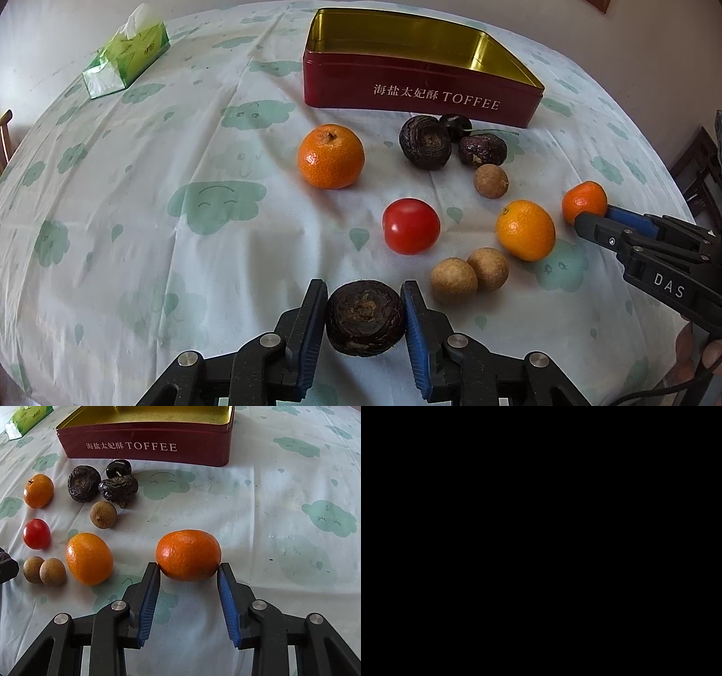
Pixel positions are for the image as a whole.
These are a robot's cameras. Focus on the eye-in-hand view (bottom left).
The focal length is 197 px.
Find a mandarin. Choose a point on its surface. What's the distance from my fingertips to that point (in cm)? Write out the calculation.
Where the fingertips would meet: at (190, 572), depth ≈ 12.9 cm
Mandarin: at (188, 554), depth ≈ 10.5 cm
Forward = object depth - fingertip depth = 10.5 - 12.9 = -2.4 cm
Right of the fingertips ≈ -0.1 cm
Down from the fingertips ≈ -1.7 cm
Total distance = √(forward² + right² + down²) = √((-2.4)² + (-0.1)² + (-1.7)²) = 2.9 cm
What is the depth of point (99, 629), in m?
0.061
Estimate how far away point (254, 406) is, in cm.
31.1
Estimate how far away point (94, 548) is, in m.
0.125
